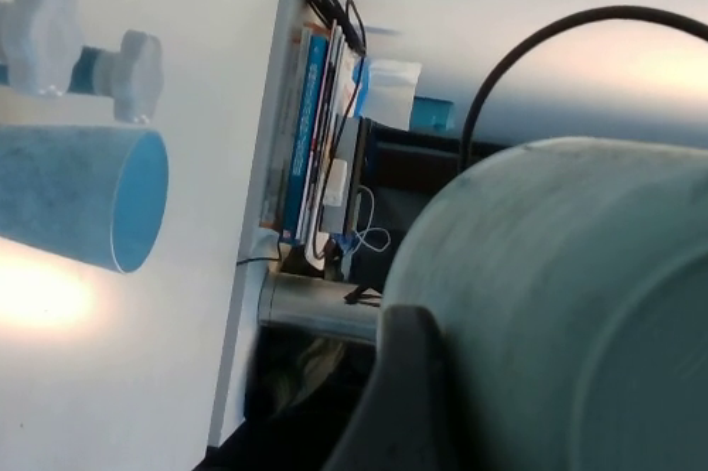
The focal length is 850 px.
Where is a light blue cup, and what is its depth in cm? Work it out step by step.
Location: (77, 193)
Edges: (58, 253), (72, 127)
Apparent size = √((72 - 58)² + (253 - 127)²) = 127 px
True size ≈ 4.8 cm
Distance from the camera = focal length · true size / apparent size = 850 · 4.8 / 127 = 32.1 cm
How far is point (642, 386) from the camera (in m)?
0.080
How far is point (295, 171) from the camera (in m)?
0.619
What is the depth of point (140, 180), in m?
0.330
